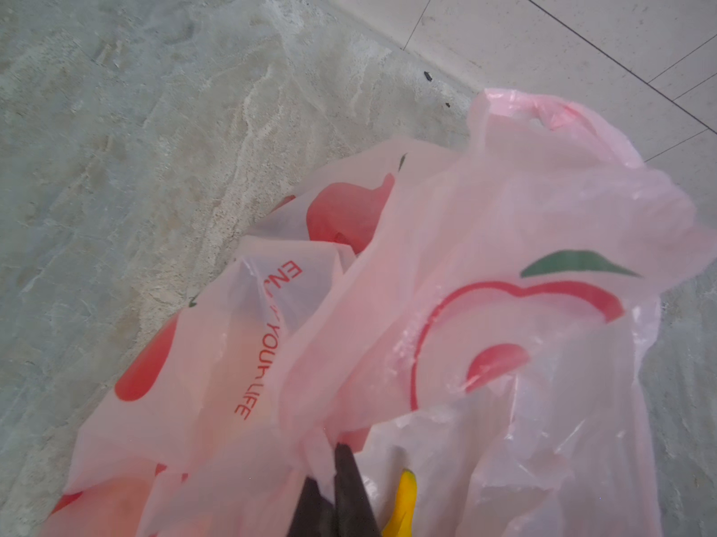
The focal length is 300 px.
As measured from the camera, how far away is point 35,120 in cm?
18.2

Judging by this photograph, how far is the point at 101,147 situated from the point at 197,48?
108 mm

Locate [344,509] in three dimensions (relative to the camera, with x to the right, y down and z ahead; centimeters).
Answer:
(-0.3, 4.8, 6.3)

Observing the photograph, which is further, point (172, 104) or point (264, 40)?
point (264, 40)

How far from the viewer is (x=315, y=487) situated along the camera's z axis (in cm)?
6.6

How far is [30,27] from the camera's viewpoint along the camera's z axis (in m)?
0.20

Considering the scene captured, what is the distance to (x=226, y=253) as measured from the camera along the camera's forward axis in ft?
0.68

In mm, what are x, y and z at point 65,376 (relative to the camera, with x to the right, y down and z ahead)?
(-169, 58, 156)

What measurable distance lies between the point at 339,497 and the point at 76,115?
0.883ft

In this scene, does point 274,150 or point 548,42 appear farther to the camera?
point 548,42

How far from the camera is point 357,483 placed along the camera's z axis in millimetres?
69

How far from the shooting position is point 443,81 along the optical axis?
0.33 metres

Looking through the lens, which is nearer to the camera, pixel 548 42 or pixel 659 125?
pixel 548 42

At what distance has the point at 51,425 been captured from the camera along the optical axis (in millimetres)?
148

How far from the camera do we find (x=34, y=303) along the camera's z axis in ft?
0.52

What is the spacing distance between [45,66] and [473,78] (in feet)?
1.24

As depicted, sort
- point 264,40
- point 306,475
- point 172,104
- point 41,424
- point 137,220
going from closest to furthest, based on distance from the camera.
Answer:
point 306,475, point 41,424, point 137,220, point 172,104, point 264,40

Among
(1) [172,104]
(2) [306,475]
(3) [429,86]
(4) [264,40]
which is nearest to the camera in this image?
(2) [306,475]

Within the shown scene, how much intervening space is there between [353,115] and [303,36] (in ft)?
0.27

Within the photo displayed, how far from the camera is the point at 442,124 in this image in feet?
1.04

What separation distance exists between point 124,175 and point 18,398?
5.43 inches

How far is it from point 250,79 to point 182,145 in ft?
0.26

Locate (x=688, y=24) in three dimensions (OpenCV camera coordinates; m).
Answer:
(0.299, -0.208, 0.319)
